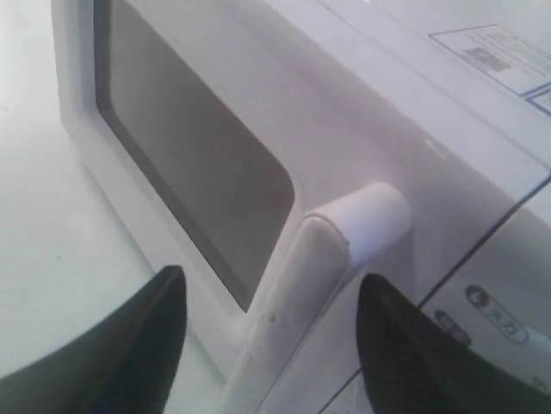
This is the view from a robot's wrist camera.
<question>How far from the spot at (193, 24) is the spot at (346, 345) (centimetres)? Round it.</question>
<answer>15 centimetres</answer>
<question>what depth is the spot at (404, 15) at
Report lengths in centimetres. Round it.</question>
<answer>17 centimetres</answer>
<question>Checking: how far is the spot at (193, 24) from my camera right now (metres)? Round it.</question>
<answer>0.19 metres</answer>
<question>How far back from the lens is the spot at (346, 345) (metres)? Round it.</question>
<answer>0.16 metres</answer>
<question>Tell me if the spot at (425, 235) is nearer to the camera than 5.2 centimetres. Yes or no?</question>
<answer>No</answer>
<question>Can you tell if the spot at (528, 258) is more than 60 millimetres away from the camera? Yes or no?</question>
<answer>Yes</answer>
